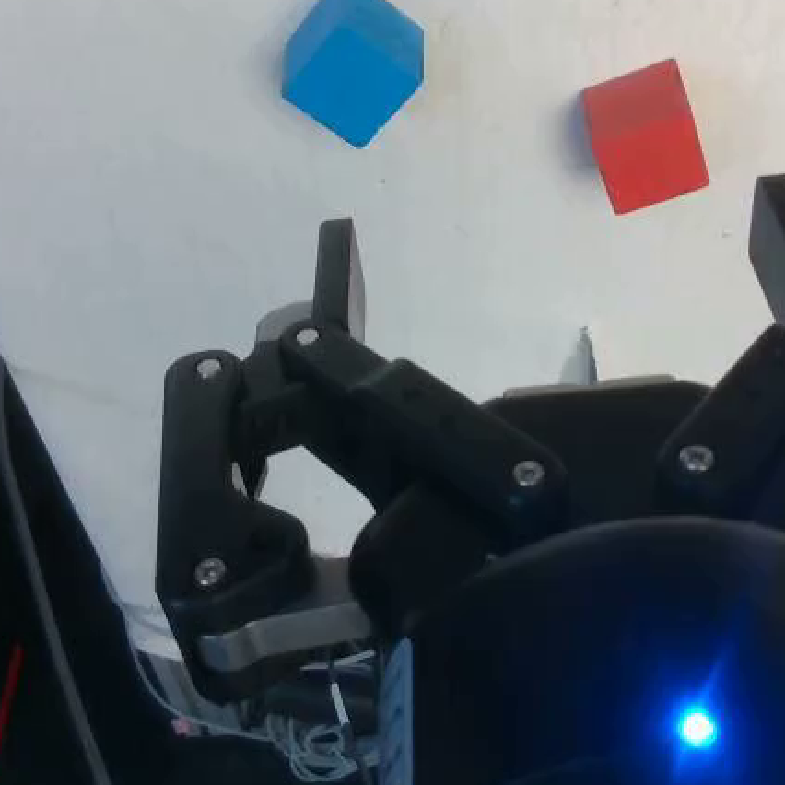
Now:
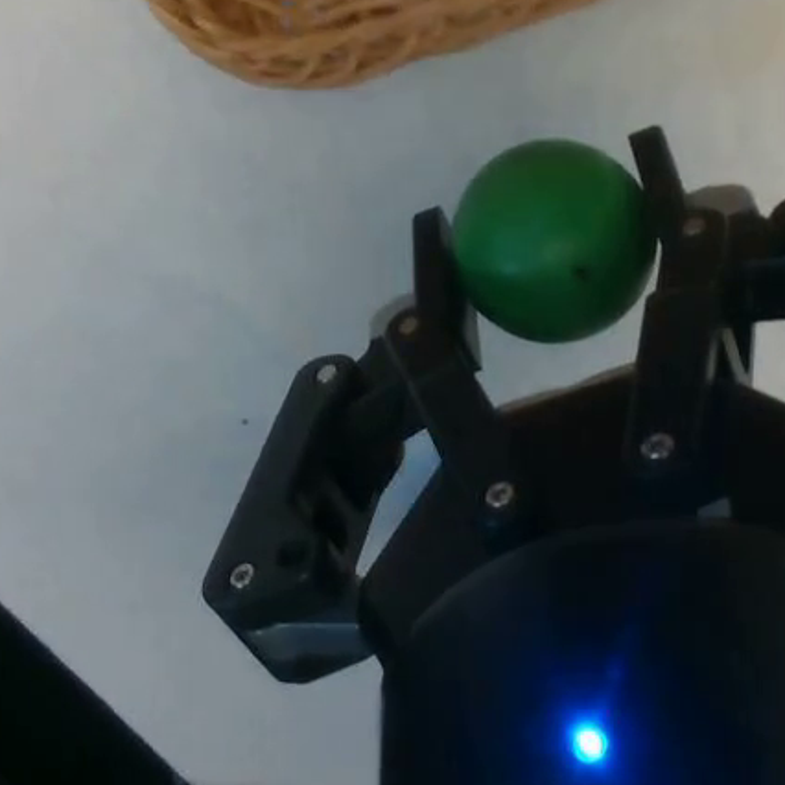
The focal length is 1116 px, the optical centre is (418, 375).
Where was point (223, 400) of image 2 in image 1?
out of view
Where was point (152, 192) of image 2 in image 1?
out of view
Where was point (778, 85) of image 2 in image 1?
out of view
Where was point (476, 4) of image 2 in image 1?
out of view
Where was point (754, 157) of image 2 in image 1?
out of view
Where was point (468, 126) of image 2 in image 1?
out of view
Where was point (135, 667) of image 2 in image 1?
out of view
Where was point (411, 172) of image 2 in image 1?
out of view
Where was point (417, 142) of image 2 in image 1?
out of view
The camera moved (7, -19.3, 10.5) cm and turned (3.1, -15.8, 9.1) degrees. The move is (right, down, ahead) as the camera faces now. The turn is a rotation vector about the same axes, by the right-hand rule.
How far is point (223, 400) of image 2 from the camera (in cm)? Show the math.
Match in image 1: out of view, so can't triangulate
Estimated depth ≈ 43.4 cm
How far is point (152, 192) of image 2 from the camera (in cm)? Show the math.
Match in image 1: out of view, so can't triangulate
Estimated depth ≈ 37.0 cm
